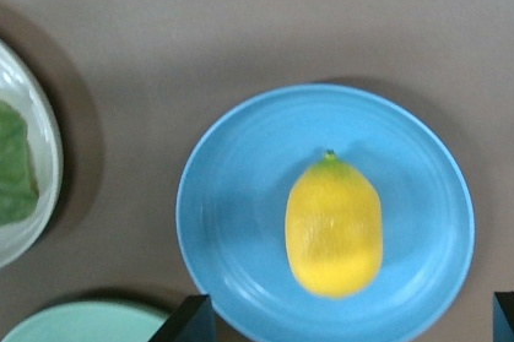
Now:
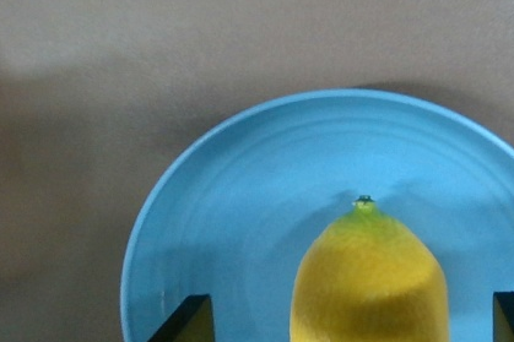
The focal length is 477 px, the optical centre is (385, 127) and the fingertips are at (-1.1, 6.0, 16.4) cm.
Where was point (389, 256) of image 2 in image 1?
[343, 186]
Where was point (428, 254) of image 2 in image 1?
[369, 185]
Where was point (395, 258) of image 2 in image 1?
[347, 187]
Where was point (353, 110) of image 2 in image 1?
[324, 97]
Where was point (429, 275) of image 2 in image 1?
[369, 198]
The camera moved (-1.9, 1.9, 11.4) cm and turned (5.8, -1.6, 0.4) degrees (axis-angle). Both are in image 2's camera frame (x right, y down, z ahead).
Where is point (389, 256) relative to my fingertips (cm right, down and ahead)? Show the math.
In image 1: (343, 186)
Lens distortion: small
With the camera's turn undone = (343, 186) rotated by (-5.8, 1.6, -0.4) degrees = (356, 236)
Shift in x = 356 - 389 = -33 px
Pixels from centre = 356 - 385 = -29 px
Depth = (focal length · move right - pixels from centre · move ahead) / shift = (477 · (-1.9) - (-29) · 11.4) / (-33) = (-906.3 - (-330.6)) / (-33) = -575.7 / (-33) = 17.4 cm
Right of the camera = (x - centre x) · depth / focal length = (389 - 385) · 17.4 / 477 = 0.1 cm
Down from the camera = (y - centre y) · depth / focal length = (256 - 127) · 17.4 / 477 = 4.7 cm
Offset = (right, down, depth) - fingertips = (0.1, 4.7, 17.4) - (-1.1, 6.0, 16.4) = (1.2, -1.3, 1.0) cm
Between the fingers? maybe
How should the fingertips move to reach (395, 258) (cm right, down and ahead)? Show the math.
In image 1: (347, 187)
Lens distortion: small
With the camera's turn undone = (347, 187) rotated by (-5.8, 1.6, -0.4) degrees = (360, 237)
Shift in x = 360 - 395 = -35 px
Pixels from centre = 360 - 385 = -25 px
Depth = (focal length · move right - pixels from centre · move ahead) / shift = (477 · (-1.9) - (-25) · 11.4) / (-35) = (-906.3 - (-285)) / (-35) = -621.3 / (-35) = 17.8 cm
Right of the camera = (x - centre x) · depth / focal length = (395 - 385) · 17.8 / 477 = 0.4 cm
Down from the camera = (y - centre y) · depth / focal length = (258 - 127) · 17.8 / 477 = 4.9 cm
Offset = (right, down, depth) - fingertips = (0.4, 4.9, 17.8) - (-1.1, 6.0, 16.4) = (1.5, -1.1, 1.4) cm
Between the fingers? maybe
